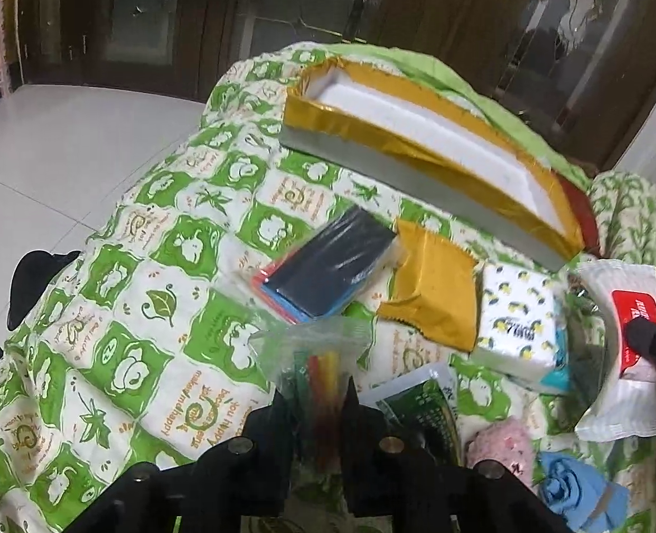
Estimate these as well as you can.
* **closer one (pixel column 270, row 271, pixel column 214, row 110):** Pixel column 270, row 271
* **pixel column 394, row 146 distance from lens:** 22.2 centimetres
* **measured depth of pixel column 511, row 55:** 77.8 centimetres
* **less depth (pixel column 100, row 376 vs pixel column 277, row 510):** Pixel column 277, row 510
